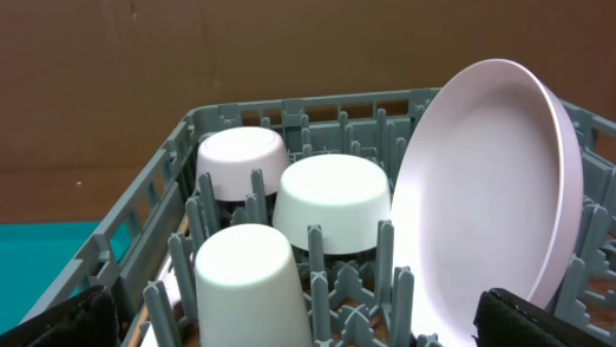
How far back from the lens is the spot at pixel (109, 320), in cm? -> 9.1
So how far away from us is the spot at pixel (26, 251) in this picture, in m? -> 0.434
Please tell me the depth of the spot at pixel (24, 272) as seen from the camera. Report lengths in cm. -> 40.2
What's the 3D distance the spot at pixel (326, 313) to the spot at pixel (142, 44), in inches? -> 19.4
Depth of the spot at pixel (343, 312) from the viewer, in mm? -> 308
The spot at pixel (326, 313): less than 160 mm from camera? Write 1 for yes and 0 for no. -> 0
